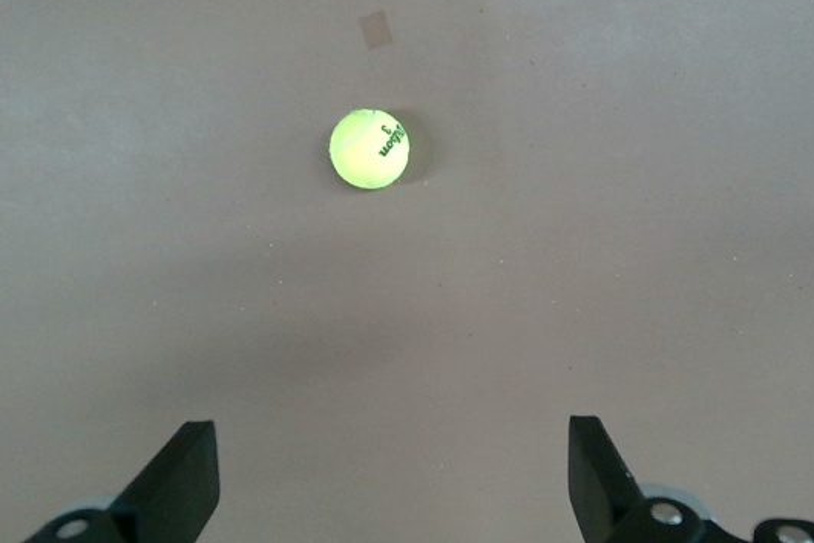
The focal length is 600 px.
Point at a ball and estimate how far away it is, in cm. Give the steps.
Location: (368, 152)
Endpoints: (328, 149), (410, 149)
Span in pixels = 410 - 328 = 82 px
Actual span ~ 6.8 cm
Distance = focal length * actual span / span in pixels = 600 * 6.8 / 82 = 49.8 cm
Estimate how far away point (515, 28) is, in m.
0.53
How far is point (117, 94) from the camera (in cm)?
54.7
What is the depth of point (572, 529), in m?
0.60
